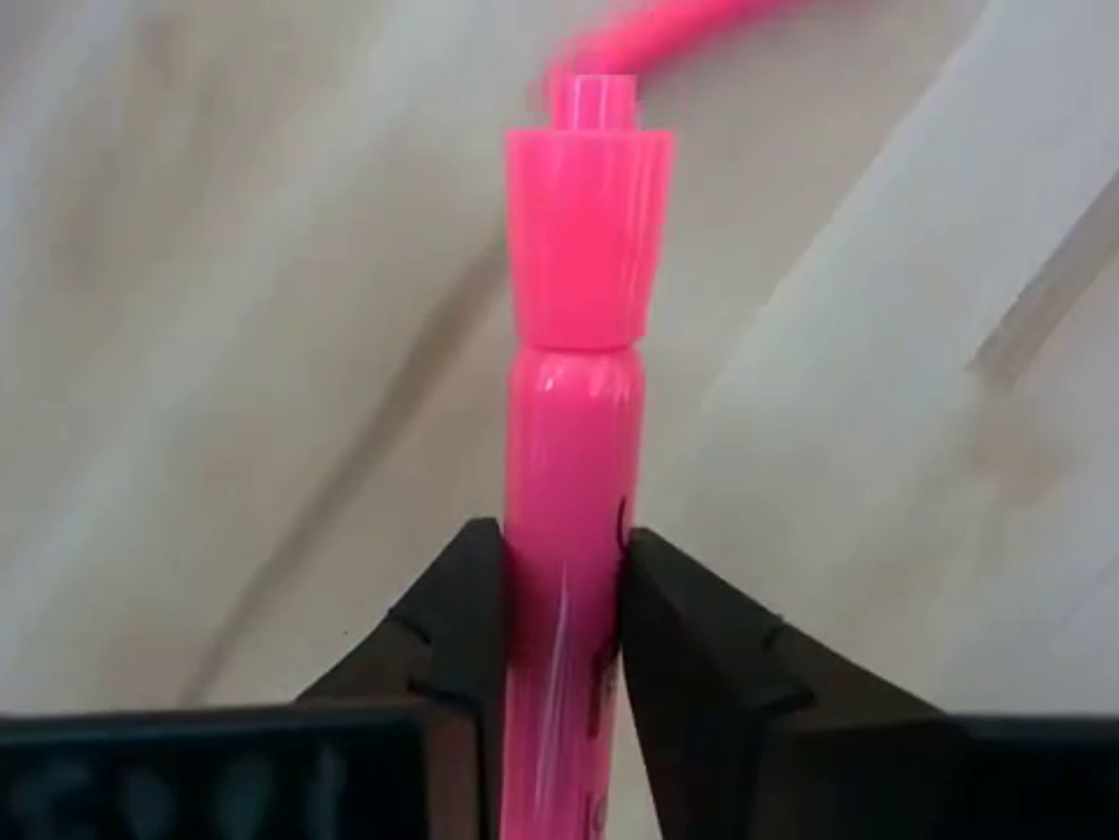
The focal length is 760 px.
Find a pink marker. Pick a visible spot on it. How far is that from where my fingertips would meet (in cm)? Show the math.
Where the fingertips would meet: at (572, 562), depth ≈ 11.0 cm
Pink marker: at (586, 166), depth ≈ 8.3 cm
Ahead = object depth - fingertip depth = 8.3 - 11.0 = -2.7 cm
Right of the fingertips ≈ -0.1 cm
Down from the fingertips ≈ -4.8 cm
Total distance = √(ahead² + right² + down²) = √((-2.7)² + (-0.1)² + (-4.8)²) = 5.5 cm
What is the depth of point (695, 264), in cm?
14.2
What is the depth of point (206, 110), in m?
0.128
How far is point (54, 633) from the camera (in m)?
0.137
